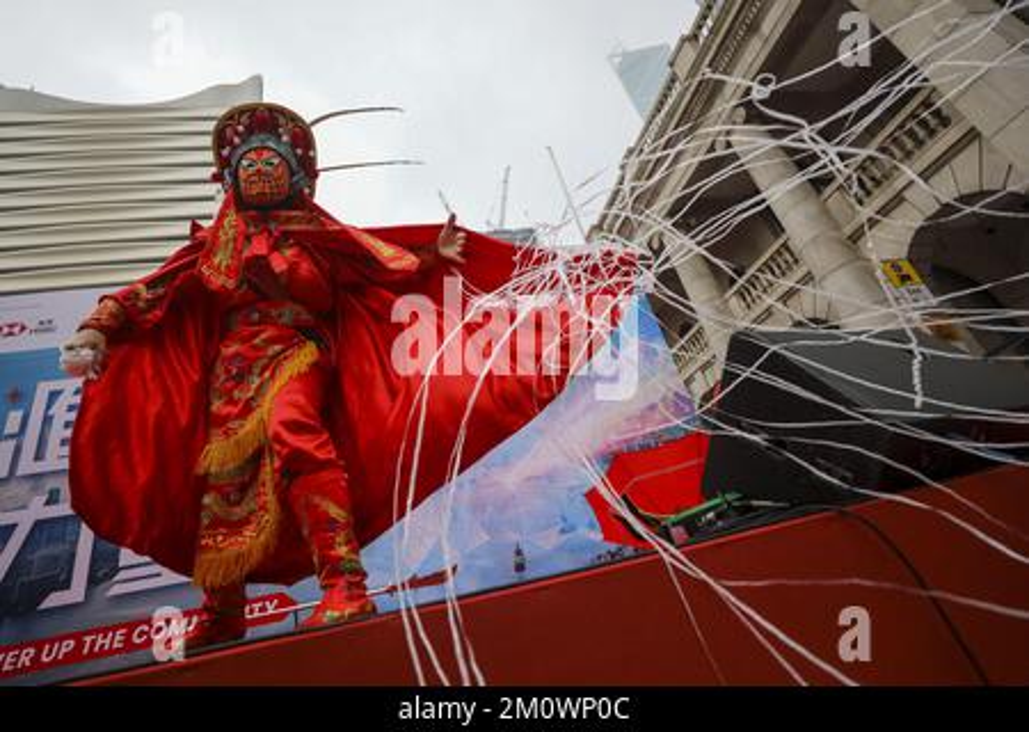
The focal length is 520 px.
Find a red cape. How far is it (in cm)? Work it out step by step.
Position in the image: (362, 419)
Edges: (74, 460), (623, 287)
Size in pixels = √((623 - 74)² + (460 - 287)²) = 576 px
True size ≈ 195.8 cm
Depth = focal length · true size / size in pixels = 520 · 195.8 / 576 = 176.8 cm
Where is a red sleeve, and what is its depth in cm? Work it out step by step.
Position in the image: (145, 293)
Edges: (99, 330), (202, 245)
Size in pixels = √((202 - 99)² + (330 - 245)²) = 134 px
True size ≈ 45.1 cm
Depth = focal length · true size / size in pixels = 520 · 45.1 / 134 = 175.0 cm
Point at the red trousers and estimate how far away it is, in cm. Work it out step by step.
Position in the image: (314, 474)
Edges: (293, 378), (337, 579)
Size in pixels = √((337 - 293)² + (579 - 378)²) = 206 px
True size ≈ 58.5 cm
Depth = focal length · true size / size in pixels = 520 · 58.5 / 206 = 147.7 cm
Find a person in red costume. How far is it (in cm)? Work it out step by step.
Position in the image: (277, 387)
Edges: (190, 643), (355, 227)
Size in pixels = √((355 - 190)² + (643 - 227)²) = 448 px
True size ≈ 152.0 cm
Depth = focal length · true size / size in pixels = 520 · 152.0 / 448 = 176.4 cm
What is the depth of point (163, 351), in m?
1.808
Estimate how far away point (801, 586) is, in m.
0.967
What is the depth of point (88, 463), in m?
1.559
